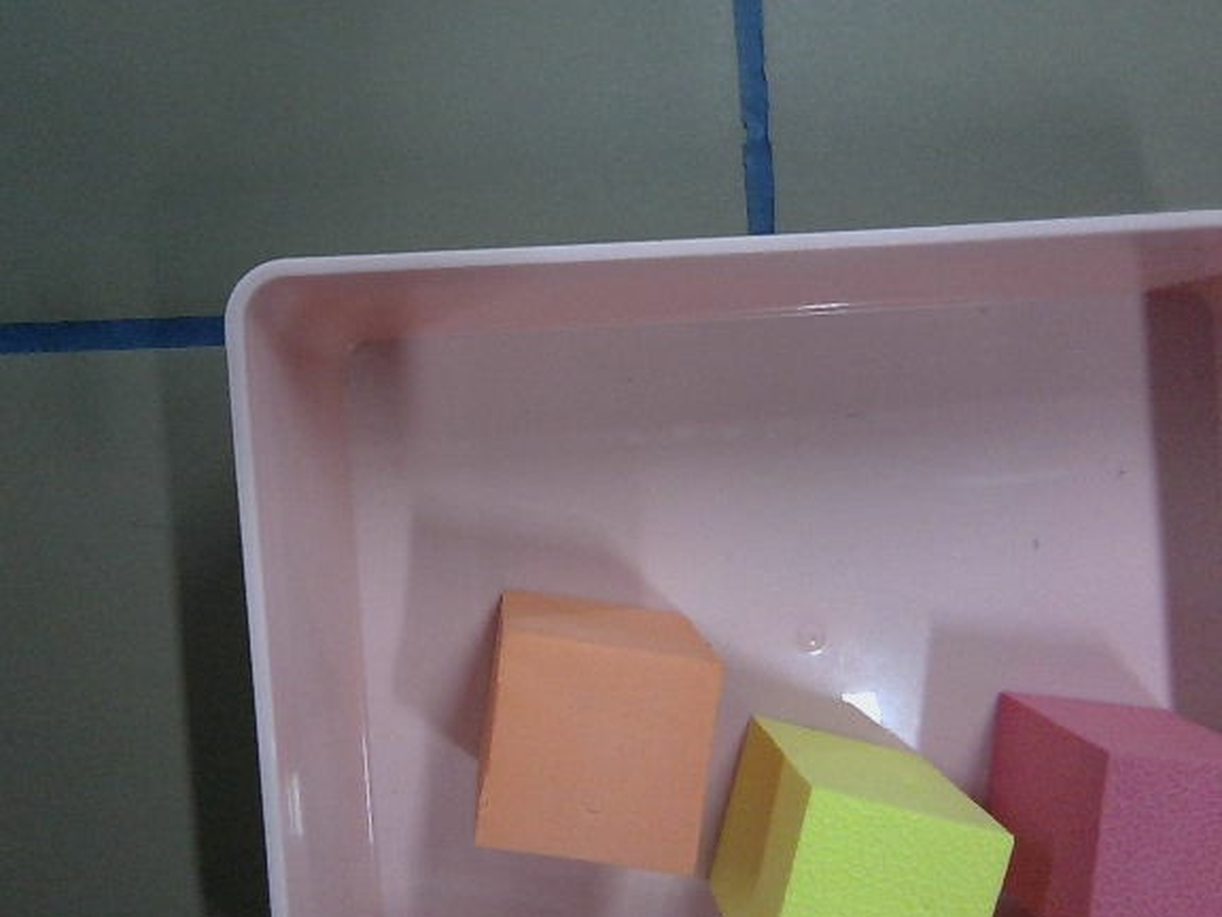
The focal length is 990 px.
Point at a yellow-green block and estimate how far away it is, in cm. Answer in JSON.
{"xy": [847, 833], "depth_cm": 27.7}
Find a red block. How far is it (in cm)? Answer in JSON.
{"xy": [1106, 790], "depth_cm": 28.4}
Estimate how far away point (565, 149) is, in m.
0.337
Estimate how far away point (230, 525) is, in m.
0.332
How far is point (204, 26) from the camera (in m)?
0.331
